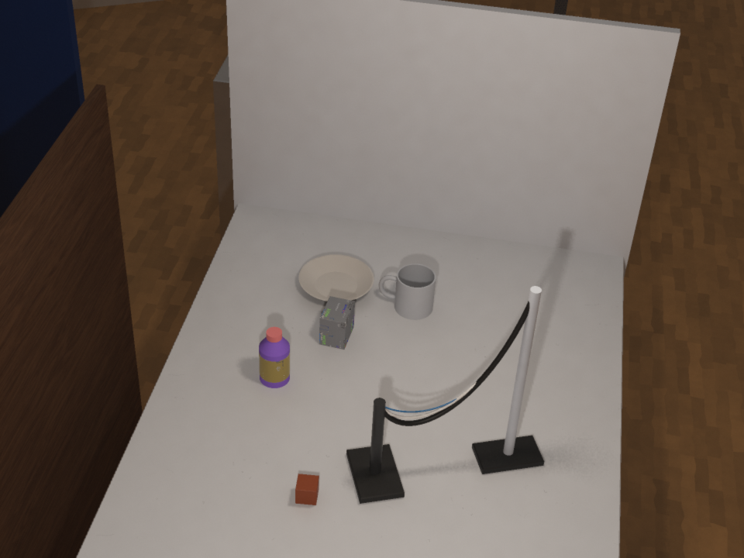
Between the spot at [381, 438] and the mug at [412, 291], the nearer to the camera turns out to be the spot at [381, 438].
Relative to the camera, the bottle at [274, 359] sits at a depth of 7.3 feet.
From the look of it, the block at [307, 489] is 6.7 feet from the camera.
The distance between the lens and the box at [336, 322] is 7.6 feet.
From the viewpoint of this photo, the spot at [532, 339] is 6.4 feet away.
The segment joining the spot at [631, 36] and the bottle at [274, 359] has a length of 3.1 feet.
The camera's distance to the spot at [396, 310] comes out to 8.1 feet.
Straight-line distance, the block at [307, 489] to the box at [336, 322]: 1.3 feet.
